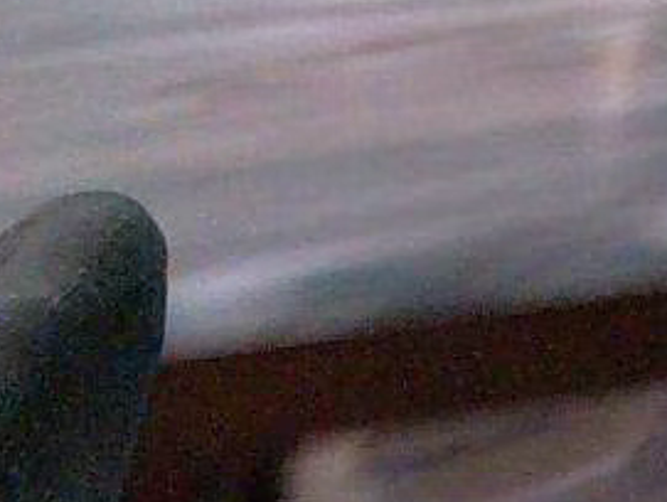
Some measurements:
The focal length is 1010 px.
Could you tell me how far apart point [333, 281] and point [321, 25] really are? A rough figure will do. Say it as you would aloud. Seventeen centimetres.
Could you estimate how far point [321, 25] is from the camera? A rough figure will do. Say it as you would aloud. Thirty-nine centimetres.
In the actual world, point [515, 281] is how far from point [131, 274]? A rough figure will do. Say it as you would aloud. Eighteen centimetres.
